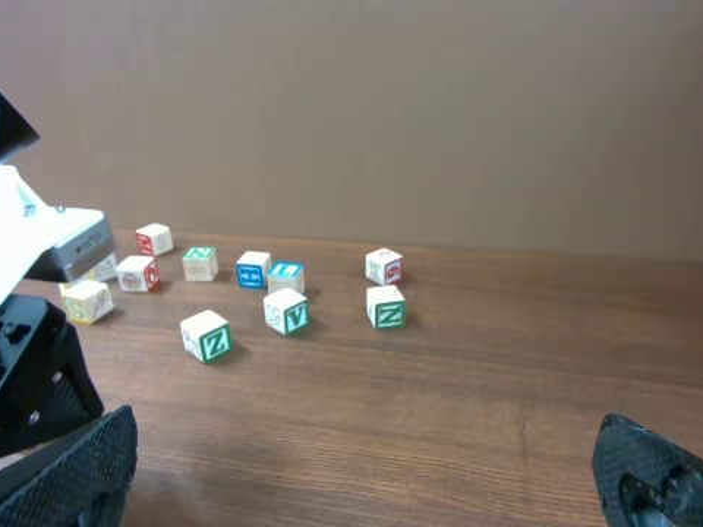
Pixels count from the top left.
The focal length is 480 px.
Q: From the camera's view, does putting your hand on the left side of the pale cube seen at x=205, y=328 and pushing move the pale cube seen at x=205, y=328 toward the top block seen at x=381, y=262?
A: yes
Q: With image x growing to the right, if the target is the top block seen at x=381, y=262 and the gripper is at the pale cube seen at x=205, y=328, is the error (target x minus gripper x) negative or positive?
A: positive
